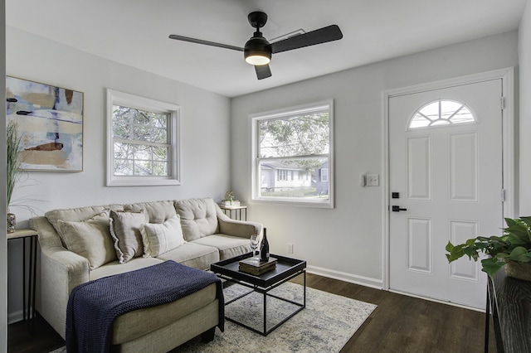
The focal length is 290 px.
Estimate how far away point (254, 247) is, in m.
2.680
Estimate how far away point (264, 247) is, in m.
2.551
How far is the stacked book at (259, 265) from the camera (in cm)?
242.4
